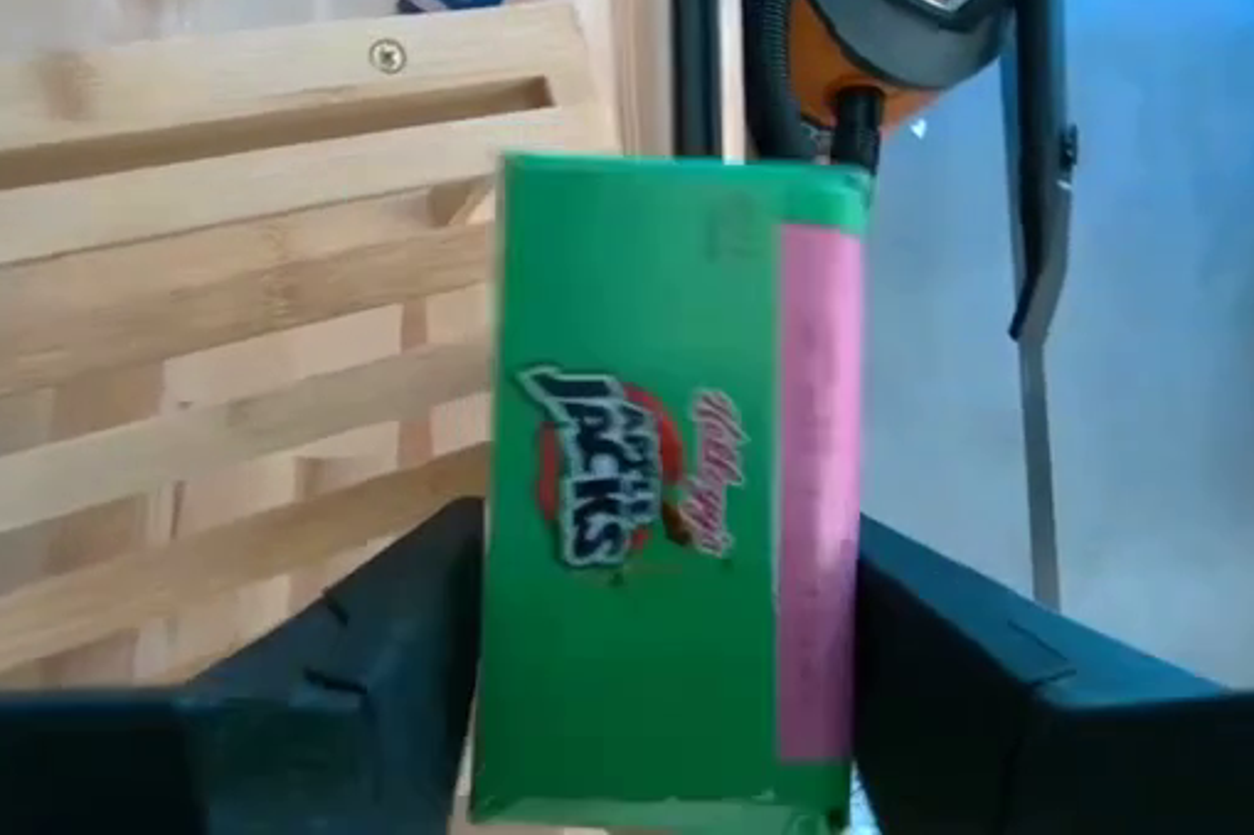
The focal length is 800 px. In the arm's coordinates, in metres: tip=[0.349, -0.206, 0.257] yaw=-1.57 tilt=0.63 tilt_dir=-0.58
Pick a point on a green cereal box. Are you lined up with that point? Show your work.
Green cereal box: at (668, 481)
Spot straight below the gripper: (656, 528)
Offset right in the picture ≈ -0.012 m
Offset up in the picture ≈ 0.005 m
Picture right, in the arm's axes = (cos(yaw), sin(yaw)) = (cos(-1.57), sin(-1.57)) = (0.001, -1.000)
Picture up, in the arm's axes = (-sin(yaw), cos(yaw)) = (1.000, 0.001)
Move = offset right × picture right + offset up × picture up = -0.012 × (0.001, -1.000) + 0.005 × (1.000, 0.001) = (0.005, 0.012) m
Goal = tip + move = (0.349, -0.206) + (0.005, 0.012) = (0.354, -0.194) m
Distance to move = √(0.005² + 0.012²) = 0.013 m
Lined up (within 0.02 m)? 0.013 < 0.02, so yes
